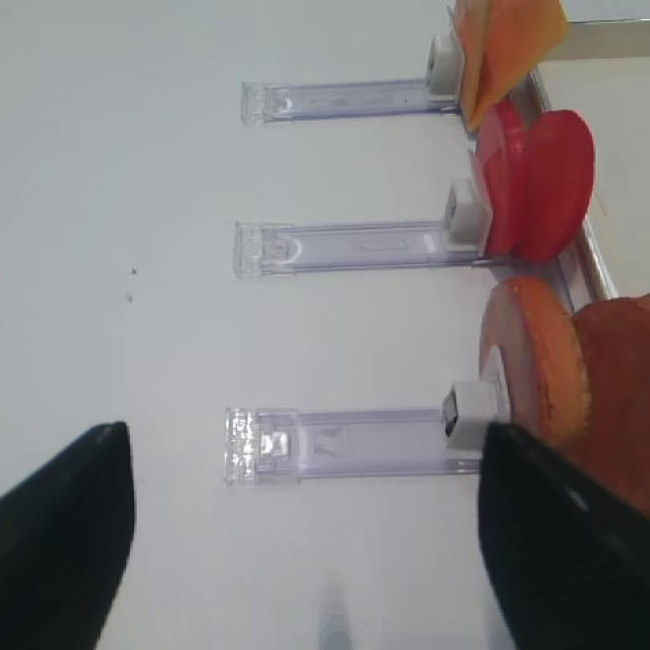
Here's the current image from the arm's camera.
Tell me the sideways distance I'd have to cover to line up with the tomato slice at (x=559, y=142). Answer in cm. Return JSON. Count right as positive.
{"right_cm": 13.1}

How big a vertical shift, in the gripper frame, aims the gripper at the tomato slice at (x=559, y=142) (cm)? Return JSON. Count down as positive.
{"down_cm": -1.9}

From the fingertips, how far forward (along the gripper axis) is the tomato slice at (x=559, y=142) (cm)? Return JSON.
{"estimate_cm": 23.5}

